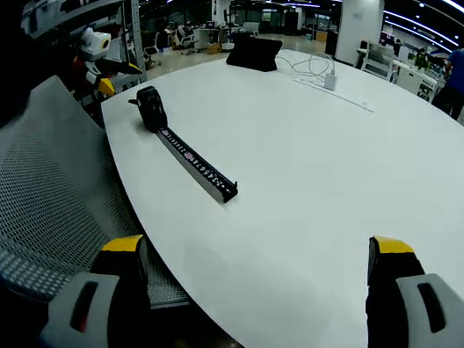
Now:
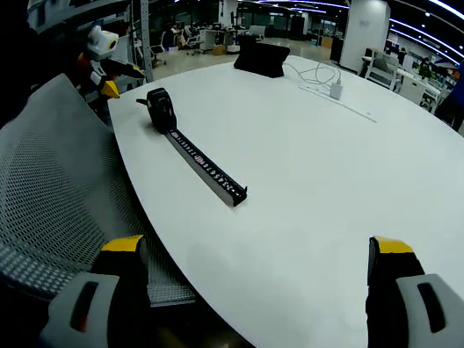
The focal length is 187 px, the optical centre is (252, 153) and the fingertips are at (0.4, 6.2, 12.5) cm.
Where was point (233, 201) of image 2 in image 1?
[223, 197]
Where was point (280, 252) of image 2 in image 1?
[274, 249]
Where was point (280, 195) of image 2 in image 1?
[273, 189]
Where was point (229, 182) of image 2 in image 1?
[219, 178]
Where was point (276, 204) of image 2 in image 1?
[269, 199]
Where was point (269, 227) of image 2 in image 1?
[262, 223]
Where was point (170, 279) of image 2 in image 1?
[165, 281]
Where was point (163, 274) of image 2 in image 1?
[159, 276]
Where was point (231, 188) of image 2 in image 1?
[221, 184]
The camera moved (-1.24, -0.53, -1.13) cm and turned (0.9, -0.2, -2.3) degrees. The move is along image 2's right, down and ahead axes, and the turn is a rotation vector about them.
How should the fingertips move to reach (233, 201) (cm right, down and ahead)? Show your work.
Match in image 1: (223, 197)
Lens distortion: too large to triangulate
Estimated depth ≈ 24.1 cm
Right of the camera ≈ -2.4 cm
Down from the camera ≈ 6.4 cm
From the fingertips = (right, down, depth) - fingertips = (-2.4, 6.4, 24.1) - (0.4, 6.2, 12.5) = (-2.8, 0.2, 11.6) cm
Is that point where the fingertips would close? no
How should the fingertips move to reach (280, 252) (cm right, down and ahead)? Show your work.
Match in image 1: (274, 249)
Lens distortion: too large to triangulate
Estimated depth ≈ 19.8 cm
Right of the camera ≈ 3.4 cm
Down from the camera ≈ 11.8 cm
From the fingertips = (right, down, depth) - fingertips = (3.4, 11.8, 19.8) - (0.4, 6.2, 12.5) = (3.0, 5.6, 7.3) cm
Is that point where the fingertips would close? no
